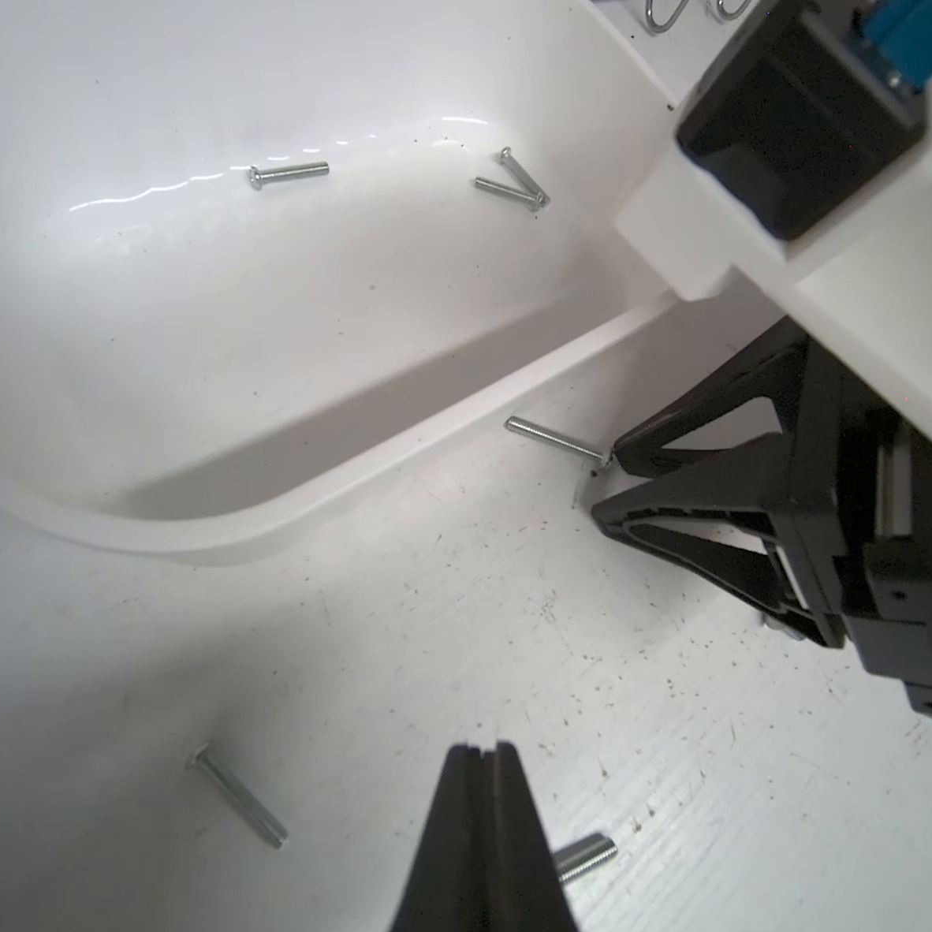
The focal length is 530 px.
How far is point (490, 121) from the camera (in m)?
0.26
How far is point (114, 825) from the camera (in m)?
0.13
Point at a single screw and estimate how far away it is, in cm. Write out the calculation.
Position in the image: (288, 173)
Edge pixels: (248, 178), (326, 174)
Apparent span = √((326 - 248)² + (178 - 174)²) = 78 px
Actual span ≈ 3.1 cm
Distance = focal length × actual span / apparent span = 530 × 3.1 / 78 = 21.1 cm
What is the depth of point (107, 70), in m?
0.17
